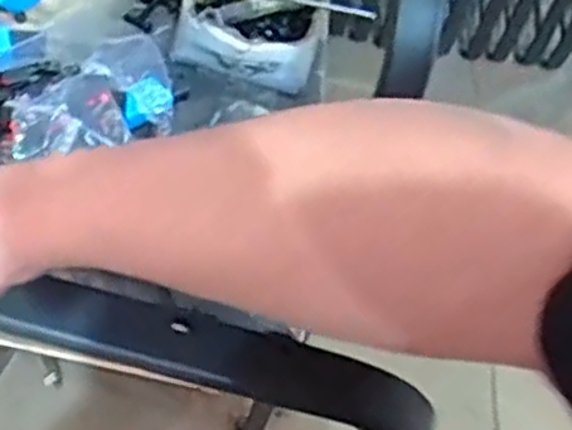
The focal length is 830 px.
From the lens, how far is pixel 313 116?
34.0cm

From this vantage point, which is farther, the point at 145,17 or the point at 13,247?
the point at 145,17

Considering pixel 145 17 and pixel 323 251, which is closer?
pixel 323 251

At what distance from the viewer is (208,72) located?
2.876 feet

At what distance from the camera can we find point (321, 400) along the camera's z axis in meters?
0.408

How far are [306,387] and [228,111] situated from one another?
0.515 metres

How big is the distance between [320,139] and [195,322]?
121 mm

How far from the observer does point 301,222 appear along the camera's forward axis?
12.77 inches

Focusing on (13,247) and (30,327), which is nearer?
(13,247)

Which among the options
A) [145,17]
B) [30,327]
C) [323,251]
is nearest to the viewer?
[323,251]

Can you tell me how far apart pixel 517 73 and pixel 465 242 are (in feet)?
6.125

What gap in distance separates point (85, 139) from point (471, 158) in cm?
50.2

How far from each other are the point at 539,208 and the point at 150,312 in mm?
182

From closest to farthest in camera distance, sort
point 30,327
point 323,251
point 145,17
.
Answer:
point 323,251, point 30,327, point 145,17

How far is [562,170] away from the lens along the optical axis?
12.73 inches

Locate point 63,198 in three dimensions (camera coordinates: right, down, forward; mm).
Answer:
(-92, -7, 334)

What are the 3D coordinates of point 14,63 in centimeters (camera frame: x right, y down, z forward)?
(-27.8, -15.6, 81.7)

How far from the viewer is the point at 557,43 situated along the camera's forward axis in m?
2.497

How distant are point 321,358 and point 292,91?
51.9 centimetres

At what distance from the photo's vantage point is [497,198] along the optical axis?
31.7 cm

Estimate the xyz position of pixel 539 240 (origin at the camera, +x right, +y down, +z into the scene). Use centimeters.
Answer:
(9.0, 0.9, 31.8)

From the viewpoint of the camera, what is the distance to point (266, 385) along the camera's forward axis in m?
0.405

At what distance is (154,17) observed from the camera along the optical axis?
0.926 meters
